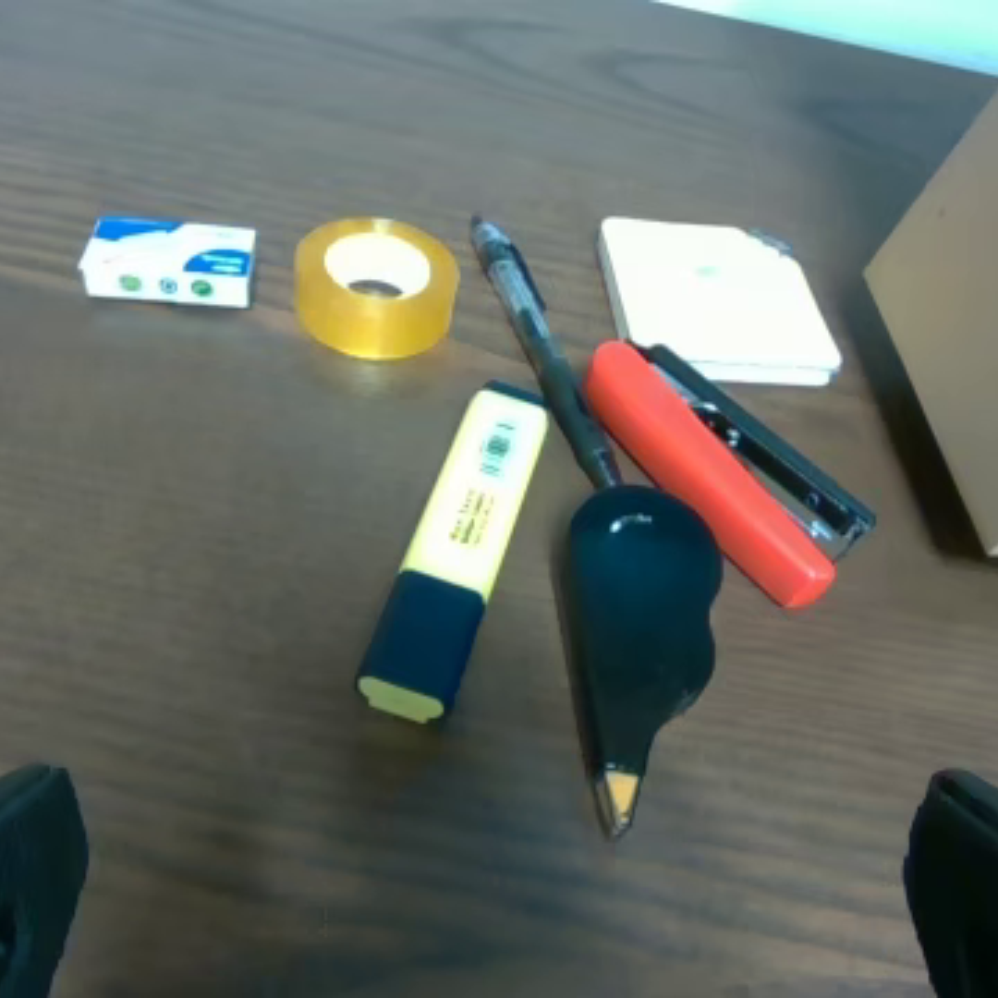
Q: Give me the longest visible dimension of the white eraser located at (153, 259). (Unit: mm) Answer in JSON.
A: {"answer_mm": 53}
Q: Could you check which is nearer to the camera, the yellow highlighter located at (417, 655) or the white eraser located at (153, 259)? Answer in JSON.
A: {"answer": "yellow highlighter"}
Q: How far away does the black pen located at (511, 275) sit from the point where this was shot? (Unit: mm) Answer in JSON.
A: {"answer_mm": 329}
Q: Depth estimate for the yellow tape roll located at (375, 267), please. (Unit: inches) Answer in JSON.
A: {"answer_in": 12.3}
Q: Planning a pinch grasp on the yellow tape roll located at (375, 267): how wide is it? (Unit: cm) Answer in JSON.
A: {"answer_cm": 5.3}
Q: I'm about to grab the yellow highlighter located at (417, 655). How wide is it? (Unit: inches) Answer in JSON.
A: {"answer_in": 0.9}
